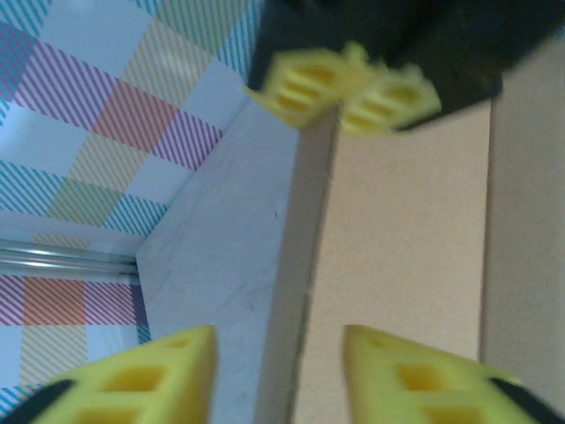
Question: point [122, 306] further from lens than point [55, 210]
Answer: Yes

Question: How far into the scene is point [246, 18], counting from the camera? Reply in plain English.
Answer: 43.5 cm from the camera.

Question: Which is at a greater distance from the camera, point [148, 235] or point [194, 397]? Reply in plain English.
Answer: Point [148, 235] is further.

Question: depth of point [171, 195]
Reply in plain English.
Answer: It's roughly 60.3 cm from the lens.

Question: is point [410, 392] closer than 13 cm to the camera
Answer: Yes

Question: Estimate how far point [171, 195] lies from point [194, 397] in the physical scene. Reply in plain English.
Answer: That's roughly 56.2 cm.

